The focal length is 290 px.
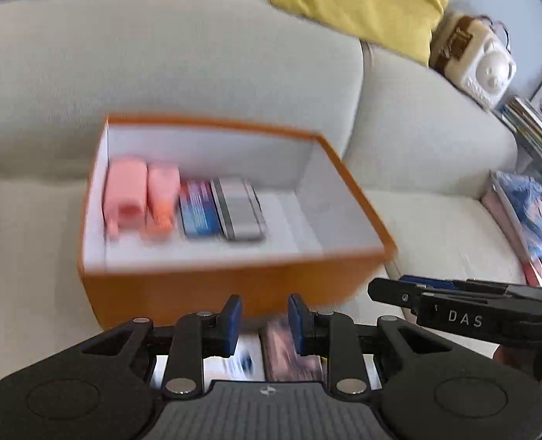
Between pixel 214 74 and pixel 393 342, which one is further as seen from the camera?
pixel 214 74

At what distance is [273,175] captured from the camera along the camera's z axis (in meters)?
0.417

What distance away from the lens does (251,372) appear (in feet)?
0.832

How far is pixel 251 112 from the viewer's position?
41.1cm

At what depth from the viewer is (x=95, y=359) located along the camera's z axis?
2.37 inches

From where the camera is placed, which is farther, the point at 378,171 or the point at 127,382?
the point at 378,171

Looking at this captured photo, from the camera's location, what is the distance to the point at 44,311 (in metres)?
0.233

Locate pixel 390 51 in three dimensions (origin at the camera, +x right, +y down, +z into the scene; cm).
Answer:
(22.0, -31.9, 44.0)

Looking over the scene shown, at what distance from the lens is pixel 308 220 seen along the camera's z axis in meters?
0.420

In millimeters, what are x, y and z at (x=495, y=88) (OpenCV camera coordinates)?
(617, -378, 549)

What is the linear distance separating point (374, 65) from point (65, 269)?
22.02 inches

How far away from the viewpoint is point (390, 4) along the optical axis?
0.387 m

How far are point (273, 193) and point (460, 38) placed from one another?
2.062ft

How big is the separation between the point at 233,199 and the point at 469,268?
503 mm

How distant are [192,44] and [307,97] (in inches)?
7.68

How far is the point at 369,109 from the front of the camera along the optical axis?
473mm

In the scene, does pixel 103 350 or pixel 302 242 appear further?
pixel 302 242

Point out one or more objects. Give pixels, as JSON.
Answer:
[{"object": "orange box", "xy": [227, 289]}]
